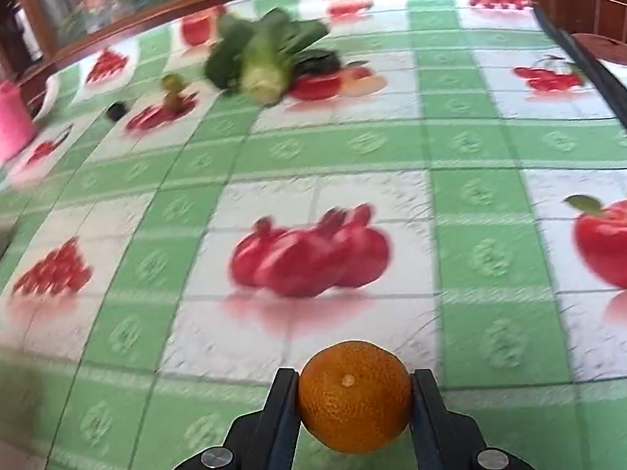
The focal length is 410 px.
The span of the small orange fruit at x=354, y=393 from edge to edge is 31 mm.
The small orange fruit at x=354, y=393 sits 102 mm from the camera.
